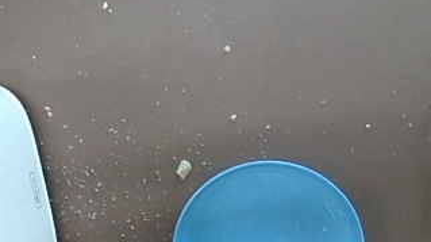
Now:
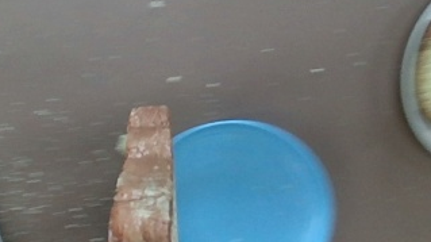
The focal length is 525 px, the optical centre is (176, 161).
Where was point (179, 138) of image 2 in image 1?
[231, 170]
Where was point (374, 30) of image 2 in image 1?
[428, 96]
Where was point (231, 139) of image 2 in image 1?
[279, 178]
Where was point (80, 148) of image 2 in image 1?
[142, 166]
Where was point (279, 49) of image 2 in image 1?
[334, 102]
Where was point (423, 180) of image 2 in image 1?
out of view
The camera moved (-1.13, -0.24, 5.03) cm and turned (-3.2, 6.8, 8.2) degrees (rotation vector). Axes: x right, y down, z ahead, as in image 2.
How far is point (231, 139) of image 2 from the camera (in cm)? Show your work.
Same point in image 1: (279, 178)
Lens distortion: small
Corrected for the turn = (279, 178) rotated by (3.2, -6.8, -8.2) degrees = (215, 138)
Parallax in x = 215 − 231 = -16 px
Pixels from centre = 215 − 176 = 39 px
Depth = (focal length × move right − pixels from centre × move ahead) / parallax = (525 × (-1.13) − 39 × 5.03) / (-16) = (-593.25 − 196.17) / (-16) = -789.42 / (-16) = 49.3 cm
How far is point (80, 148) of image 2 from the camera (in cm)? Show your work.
Same point in image 1: (142, 166)
Lens distortion: small
Corrected for the turn = (142, 166) rotated by (3.2, -6.8, -8.2) degrees = (78, 146)
Parallax in x = 78 − 80 = -2 px, too small to triangulate
Depth ≈ 50.1 cm
